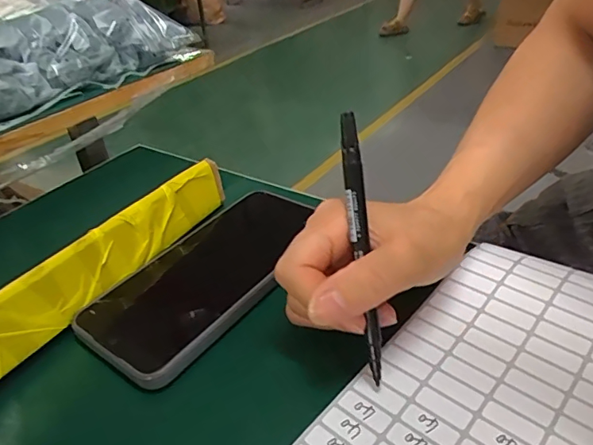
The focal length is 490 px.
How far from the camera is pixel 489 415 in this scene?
0.723 ft

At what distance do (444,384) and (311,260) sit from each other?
0.289 ft

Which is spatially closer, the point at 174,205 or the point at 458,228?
the point at 458,228

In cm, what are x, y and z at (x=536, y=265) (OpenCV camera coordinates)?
(14.4, 2.6, 29.4)

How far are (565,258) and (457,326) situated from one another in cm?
20.5

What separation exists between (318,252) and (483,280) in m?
0.116

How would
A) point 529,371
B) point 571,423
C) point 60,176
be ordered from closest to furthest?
point 571,423, point 529,371, point 60,176

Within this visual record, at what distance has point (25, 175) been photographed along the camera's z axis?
0.379m

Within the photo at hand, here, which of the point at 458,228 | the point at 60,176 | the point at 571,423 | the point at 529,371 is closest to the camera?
the point at 571,423

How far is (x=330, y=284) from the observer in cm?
21.8

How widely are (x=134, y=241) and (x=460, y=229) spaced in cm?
19.3

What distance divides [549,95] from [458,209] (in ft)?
0.365

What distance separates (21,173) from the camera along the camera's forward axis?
1.230 ft

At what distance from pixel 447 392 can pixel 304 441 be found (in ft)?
0.235

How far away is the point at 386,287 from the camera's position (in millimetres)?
219

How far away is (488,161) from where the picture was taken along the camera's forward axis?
0.964 ft

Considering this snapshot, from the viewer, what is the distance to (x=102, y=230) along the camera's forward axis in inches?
11.21

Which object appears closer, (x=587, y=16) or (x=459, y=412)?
(x=459, y=412)

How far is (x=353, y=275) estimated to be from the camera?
0.219m

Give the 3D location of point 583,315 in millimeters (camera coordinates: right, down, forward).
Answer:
(151, 49, 259)

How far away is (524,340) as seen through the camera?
252mm

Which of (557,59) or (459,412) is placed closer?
(459,412)

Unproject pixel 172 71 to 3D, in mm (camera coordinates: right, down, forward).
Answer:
(-121, -147, 479)
